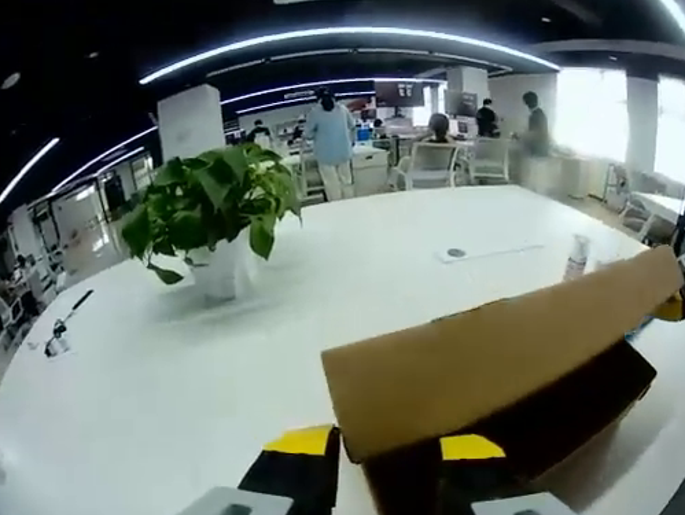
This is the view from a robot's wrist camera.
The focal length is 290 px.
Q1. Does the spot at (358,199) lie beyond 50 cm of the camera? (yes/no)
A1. Yes.

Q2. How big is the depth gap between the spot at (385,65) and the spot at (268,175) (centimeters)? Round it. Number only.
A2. 462

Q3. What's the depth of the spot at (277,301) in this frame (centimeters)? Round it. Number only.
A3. 52

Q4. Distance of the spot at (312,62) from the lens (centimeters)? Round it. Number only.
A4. 460

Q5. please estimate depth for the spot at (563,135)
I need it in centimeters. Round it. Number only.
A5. 350

